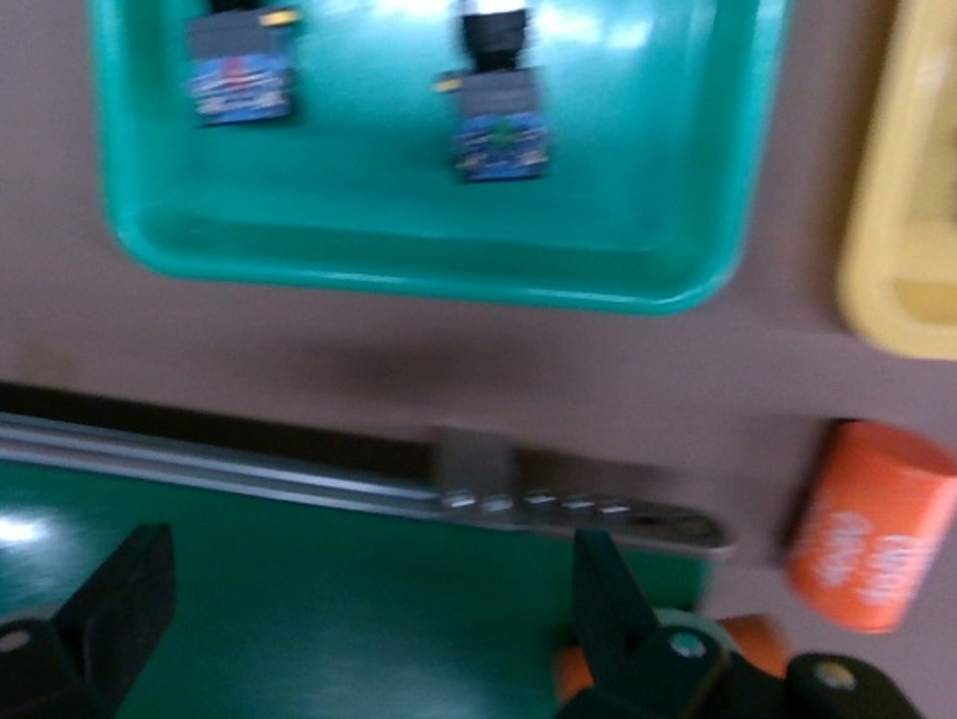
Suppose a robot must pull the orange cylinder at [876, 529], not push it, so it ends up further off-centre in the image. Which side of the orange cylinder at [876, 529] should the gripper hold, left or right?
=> right
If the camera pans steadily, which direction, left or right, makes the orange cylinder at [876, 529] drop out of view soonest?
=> left
